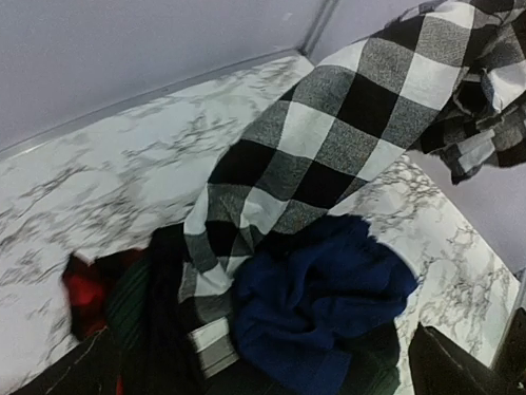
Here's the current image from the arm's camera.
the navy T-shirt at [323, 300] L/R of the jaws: right
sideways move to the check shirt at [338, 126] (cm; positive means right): +4.7
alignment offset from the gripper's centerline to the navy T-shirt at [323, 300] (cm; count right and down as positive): +5.9, +16.3
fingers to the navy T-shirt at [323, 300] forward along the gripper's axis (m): 0.182
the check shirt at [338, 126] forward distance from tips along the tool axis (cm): 14.6
